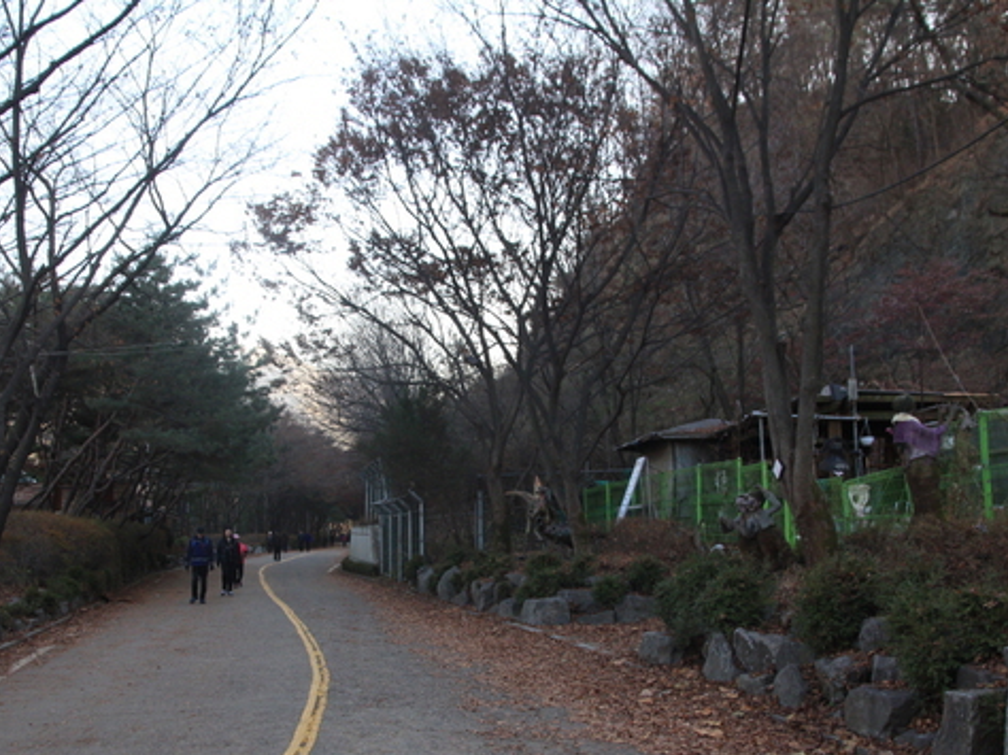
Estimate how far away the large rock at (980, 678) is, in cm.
729.7
